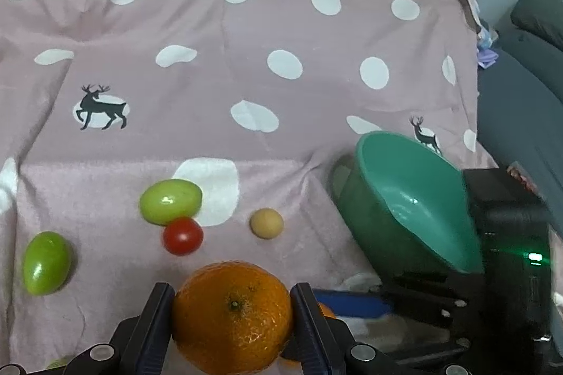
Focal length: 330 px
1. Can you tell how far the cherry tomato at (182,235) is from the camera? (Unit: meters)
Approx. 0.241 m.
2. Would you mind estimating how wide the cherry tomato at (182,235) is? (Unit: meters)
Approx. 0.031 m.
